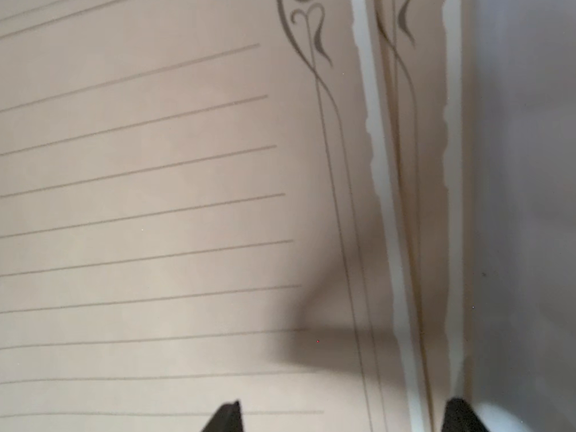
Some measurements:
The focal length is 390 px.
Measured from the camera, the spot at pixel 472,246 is 8.9 cm away.
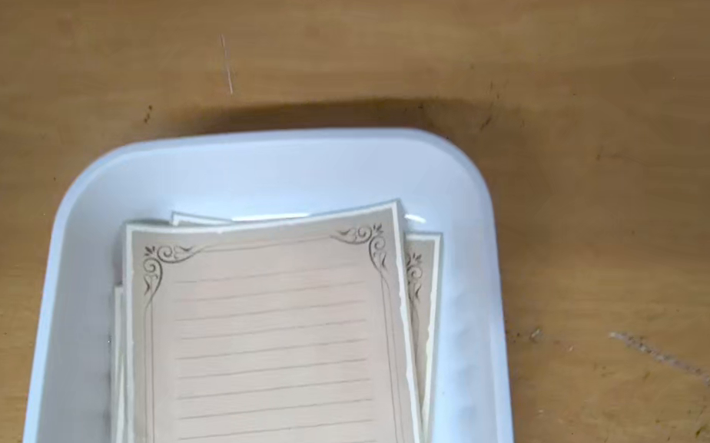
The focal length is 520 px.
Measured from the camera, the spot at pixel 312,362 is 32.2 cm away.
